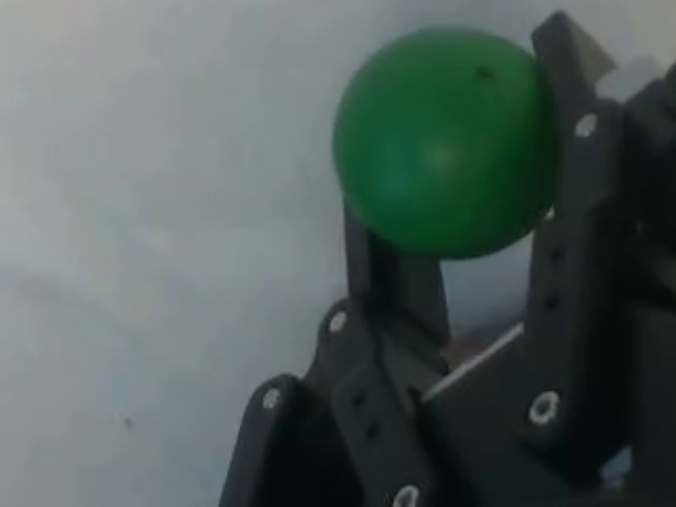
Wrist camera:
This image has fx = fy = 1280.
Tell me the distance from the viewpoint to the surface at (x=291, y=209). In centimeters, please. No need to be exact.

36

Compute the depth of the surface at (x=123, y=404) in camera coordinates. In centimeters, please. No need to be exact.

43

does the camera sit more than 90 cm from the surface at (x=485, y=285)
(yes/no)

No.

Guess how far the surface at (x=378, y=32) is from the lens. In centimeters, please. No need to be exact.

32

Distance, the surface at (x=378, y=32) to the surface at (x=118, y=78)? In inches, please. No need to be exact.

3

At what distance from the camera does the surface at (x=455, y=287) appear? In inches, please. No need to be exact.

15

